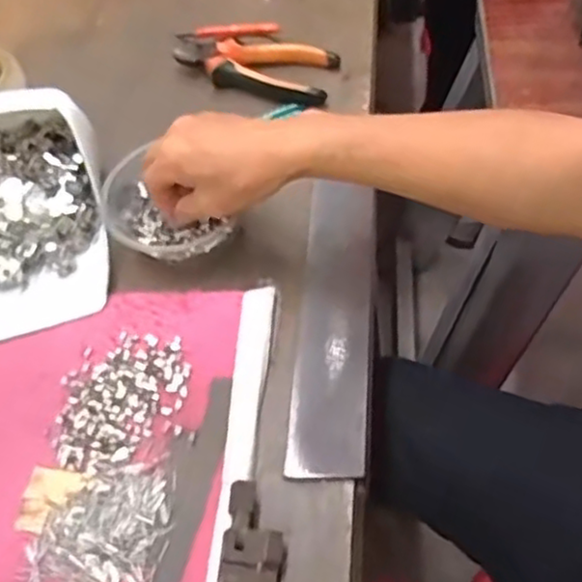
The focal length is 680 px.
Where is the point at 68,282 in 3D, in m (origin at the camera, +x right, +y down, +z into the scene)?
(-0.160, -0.009, 0.524)

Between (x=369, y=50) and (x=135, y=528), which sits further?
(x=369, y=50)

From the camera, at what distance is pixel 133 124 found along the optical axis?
0.66m

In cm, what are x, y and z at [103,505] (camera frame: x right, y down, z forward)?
(-10.6, 12.2, 43.5)

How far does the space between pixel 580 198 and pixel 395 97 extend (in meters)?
1.25

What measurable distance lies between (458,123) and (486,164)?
33mm

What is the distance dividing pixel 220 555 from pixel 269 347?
131mm

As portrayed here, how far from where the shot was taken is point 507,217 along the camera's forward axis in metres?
0.41

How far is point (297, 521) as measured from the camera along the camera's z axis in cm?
42.8

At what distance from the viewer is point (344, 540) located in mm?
420

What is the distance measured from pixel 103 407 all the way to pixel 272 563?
147mm

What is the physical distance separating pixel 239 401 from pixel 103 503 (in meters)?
0.10

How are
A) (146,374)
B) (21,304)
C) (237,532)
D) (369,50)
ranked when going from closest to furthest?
1. (237,532)
2. (146,374)
3. (21,304)
4. (369,50)

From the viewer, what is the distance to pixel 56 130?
55.5cm

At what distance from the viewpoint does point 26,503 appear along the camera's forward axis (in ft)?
1.47

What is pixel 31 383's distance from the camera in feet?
1.60

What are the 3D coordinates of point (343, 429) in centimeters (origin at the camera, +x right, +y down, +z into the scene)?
(3.5, 8.6, 44.3)

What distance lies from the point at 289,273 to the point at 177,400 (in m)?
0.12

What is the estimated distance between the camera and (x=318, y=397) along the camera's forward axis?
45.7 centimetres

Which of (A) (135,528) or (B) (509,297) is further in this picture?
(B) (509,297)

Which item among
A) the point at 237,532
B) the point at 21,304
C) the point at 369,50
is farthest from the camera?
the point at 369,50

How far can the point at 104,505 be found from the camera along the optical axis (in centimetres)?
43.4

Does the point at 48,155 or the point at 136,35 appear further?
the point at 136,35
